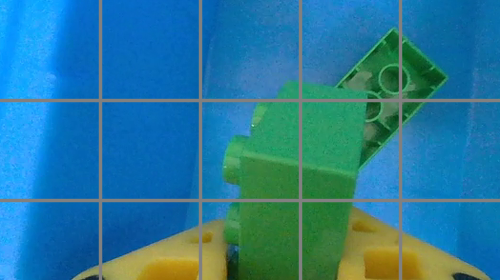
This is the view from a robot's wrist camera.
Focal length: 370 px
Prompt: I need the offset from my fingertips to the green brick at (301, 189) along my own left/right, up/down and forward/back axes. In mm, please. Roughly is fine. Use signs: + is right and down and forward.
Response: (3, -32, -21)

